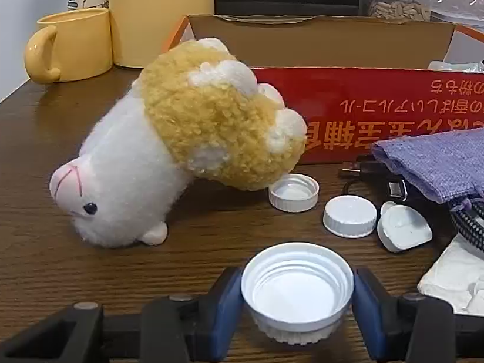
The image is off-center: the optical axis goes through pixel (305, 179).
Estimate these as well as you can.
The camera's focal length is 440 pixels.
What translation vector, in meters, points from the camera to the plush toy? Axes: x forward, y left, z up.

(0.186, 0.045, 0.024)

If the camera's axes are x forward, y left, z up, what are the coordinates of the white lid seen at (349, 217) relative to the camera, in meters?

(0.236, -0.027, -0.025)

